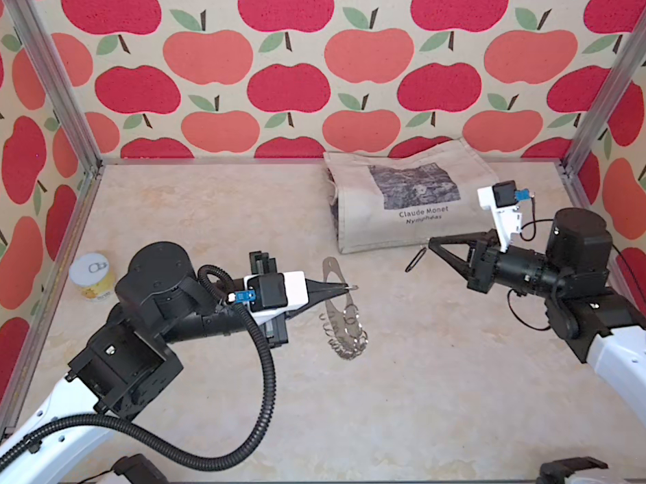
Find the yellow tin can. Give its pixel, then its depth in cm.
(92, 273), 97.2 cm
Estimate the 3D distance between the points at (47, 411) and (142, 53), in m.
0.797
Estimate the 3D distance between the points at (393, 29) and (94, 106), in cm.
69.5
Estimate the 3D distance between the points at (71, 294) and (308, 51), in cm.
69.1
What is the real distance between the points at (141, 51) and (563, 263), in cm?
88.8
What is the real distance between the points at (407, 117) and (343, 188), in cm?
27.4
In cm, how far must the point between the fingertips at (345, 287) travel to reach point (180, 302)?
18.3
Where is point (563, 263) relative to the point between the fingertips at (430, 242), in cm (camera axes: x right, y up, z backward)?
13.2, -1.7, 12.7
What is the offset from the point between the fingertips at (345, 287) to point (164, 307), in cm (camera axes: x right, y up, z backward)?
-17.6, -0.5, 8.6
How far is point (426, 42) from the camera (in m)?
1.052
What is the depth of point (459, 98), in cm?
115.2
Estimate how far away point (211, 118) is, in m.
1.192
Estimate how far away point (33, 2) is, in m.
0.971
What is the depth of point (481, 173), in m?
1.102
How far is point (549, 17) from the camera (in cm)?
99.4
